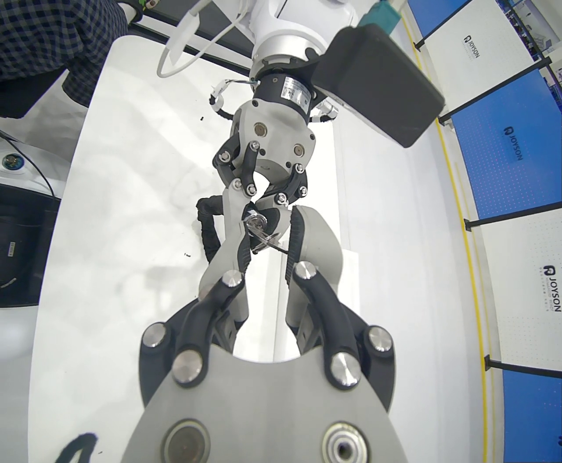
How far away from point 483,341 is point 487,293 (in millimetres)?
535

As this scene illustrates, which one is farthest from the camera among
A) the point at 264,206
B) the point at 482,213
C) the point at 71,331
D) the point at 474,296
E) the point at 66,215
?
the point at 482,213

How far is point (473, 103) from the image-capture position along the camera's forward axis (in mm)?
2428

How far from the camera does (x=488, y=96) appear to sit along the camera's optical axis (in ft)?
7.45

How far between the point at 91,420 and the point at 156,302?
0.638 feet

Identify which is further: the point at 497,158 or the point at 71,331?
the point at 497,158

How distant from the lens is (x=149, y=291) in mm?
357

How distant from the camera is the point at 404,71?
0.09 meters

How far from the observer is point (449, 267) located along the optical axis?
201.4 centimetres

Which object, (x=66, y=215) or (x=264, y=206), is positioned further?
(x=66, y=215)

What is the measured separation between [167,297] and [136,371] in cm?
12.2

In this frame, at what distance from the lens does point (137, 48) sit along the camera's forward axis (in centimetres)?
43.4

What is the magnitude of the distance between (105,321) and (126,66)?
0.50m

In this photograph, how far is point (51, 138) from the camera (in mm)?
766

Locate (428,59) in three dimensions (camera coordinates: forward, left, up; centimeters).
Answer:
(298.9, -236.4, 254.8)

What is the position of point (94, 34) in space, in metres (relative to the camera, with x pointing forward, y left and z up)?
(0.409, 0.399, 0.417)

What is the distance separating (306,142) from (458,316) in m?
2.60

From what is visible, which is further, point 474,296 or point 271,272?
point 474,296

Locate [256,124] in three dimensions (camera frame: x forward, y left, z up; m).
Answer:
(0.170, 0.016, 0.081)

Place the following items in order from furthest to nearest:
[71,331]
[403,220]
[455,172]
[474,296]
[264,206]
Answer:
[455,172]
[474,296]
[403,220]
[71,331]
[264,206]

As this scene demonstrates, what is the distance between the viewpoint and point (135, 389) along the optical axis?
0.32 metres

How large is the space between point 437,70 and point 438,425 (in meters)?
4.27

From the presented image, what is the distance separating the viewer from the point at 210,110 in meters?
0.48
